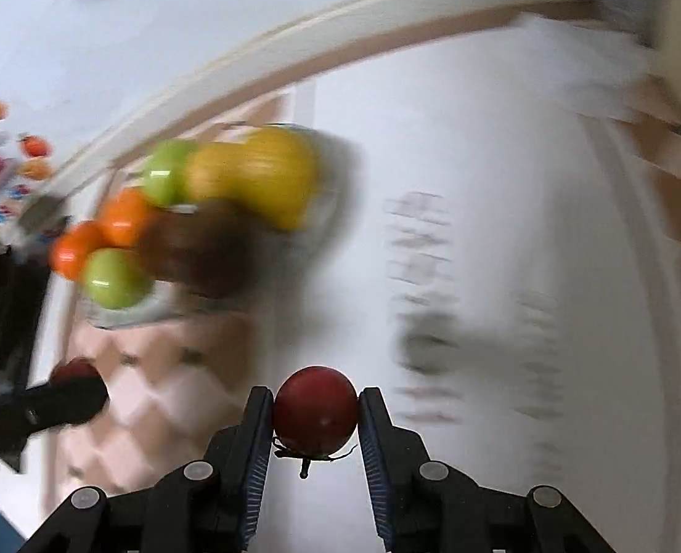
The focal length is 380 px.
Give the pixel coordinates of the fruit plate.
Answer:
(114, 314)

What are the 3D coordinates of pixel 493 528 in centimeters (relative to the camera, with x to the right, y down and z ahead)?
(3.4, 5.4, 6.5)

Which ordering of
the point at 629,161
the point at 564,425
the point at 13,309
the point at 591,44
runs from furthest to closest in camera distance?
the point at 13,309 → the point at 591,44 → the point at 629,161 → the point at 564,425

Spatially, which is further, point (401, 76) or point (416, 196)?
point (401, 76)

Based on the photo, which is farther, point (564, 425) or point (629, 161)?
point (629, 161)

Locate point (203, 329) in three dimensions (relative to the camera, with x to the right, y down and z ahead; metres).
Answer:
(-0.101, 0.039, 0.266)

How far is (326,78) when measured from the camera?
0.32 meters

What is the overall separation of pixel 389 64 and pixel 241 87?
172 millimetres

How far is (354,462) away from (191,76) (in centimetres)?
40.9

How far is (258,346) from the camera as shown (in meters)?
0.24

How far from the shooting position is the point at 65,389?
4.94 inches

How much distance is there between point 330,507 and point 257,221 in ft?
0.56

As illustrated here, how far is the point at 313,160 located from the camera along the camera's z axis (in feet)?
0.69

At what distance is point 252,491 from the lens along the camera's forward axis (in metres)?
0.08

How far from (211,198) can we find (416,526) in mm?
212

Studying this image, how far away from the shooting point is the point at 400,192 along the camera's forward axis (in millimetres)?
241

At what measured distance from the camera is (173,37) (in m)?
0.31

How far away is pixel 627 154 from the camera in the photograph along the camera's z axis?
0.18 m

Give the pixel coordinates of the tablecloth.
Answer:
(502,314)
